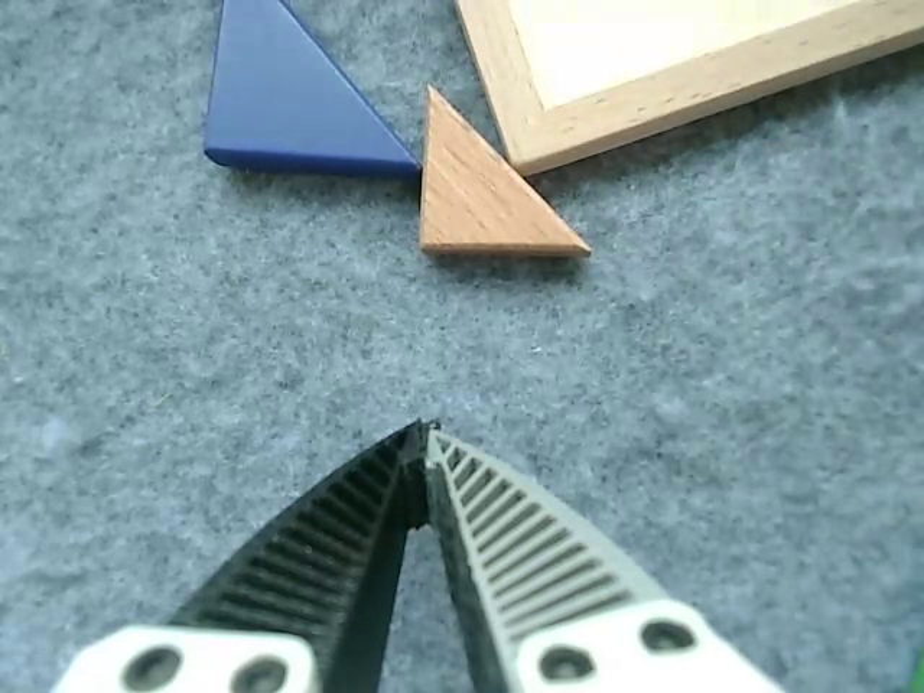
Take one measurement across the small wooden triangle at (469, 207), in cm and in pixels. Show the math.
True span ≈ 2.4 cm
Endpoints: (426, 251), (511, 166)
Span in the image = √((511 - 426)² + (251 - 166)²) = 120 px
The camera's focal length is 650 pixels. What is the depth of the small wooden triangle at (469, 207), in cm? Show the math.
Depth = focal length · true span / span in the image = 650 · 2.4 / 120 = 13.0 cm
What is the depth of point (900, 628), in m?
0.12
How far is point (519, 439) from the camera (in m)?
0.13
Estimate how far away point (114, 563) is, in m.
0.14
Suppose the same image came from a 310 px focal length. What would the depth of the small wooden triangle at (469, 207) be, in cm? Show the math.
Depth = focal length · true span / span in the image = 310 · 2.4 / 120 = 6.2 cm
